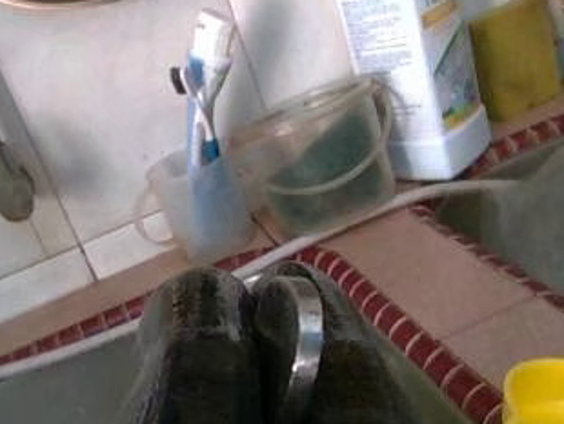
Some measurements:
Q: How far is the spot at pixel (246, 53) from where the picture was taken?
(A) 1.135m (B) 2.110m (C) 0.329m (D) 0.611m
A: D
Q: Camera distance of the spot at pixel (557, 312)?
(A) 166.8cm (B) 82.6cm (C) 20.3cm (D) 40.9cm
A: D
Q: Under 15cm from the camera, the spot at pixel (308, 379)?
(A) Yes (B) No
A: A
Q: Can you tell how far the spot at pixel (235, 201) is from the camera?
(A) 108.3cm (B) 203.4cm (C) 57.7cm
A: C
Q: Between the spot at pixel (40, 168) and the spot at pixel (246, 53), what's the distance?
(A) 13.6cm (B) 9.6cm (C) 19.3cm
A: C
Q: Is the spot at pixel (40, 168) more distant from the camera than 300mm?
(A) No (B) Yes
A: B
